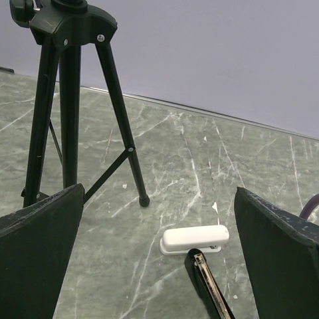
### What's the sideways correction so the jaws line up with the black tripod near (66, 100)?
left: 9.5 centimetres

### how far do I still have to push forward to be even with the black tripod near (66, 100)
12.4 centimetres

